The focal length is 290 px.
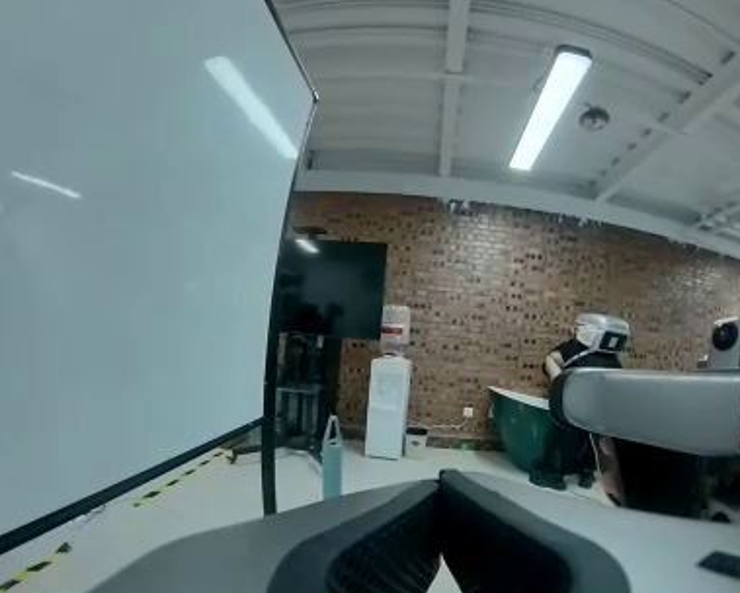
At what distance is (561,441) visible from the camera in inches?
66.62

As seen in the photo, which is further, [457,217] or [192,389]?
[457,217]

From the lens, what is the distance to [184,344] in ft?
1.438

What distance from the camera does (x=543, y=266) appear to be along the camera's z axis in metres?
2.444

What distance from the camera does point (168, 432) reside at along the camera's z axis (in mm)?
397

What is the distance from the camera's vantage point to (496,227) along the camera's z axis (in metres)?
2.563

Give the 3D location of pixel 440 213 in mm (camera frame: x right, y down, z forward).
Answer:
(635, -790, 2666)

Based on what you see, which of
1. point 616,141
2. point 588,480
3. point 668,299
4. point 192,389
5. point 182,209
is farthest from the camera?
point 668,299

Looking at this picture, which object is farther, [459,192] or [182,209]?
[459,192]

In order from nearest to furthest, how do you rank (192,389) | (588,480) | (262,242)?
(192,389) < (262,242) < (588,480)

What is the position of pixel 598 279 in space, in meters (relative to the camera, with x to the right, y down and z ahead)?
(2.208, -0.221, 2.331)

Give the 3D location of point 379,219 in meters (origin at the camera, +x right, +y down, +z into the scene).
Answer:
(0.079, -0.725, 2.753)

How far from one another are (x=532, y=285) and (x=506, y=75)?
1755mm

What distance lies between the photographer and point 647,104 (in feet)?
4.259

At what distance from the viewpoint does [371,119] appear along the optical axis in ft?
7.702

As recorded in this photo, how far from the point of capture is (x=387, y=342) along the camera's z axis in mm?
2321

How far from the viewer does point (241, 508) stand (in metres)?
1.345

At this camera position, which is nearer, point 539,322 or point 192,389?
point 192,389

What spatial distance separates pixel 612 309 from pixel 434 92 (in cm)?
253.4

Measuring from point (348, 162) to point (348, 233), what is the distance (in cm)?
74.9

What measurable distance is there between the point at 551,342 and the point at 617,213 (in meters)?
1.599

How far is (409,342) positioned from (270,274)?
2035mm

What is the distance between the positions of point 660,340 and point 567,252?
1466 mm
